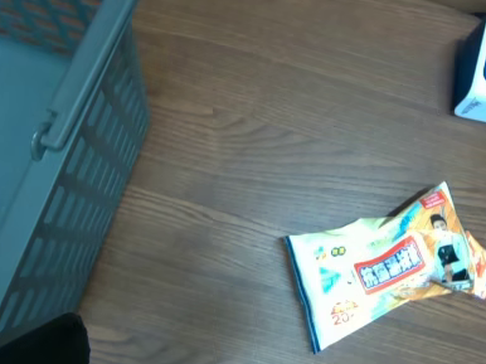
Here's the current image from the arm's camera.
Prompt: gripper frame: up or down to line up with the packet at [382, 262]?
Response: down

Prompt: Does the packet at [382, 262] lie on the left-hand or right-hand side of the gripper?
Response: right

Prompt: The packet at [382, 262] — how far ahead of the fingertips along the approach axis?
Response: 317 millimeters

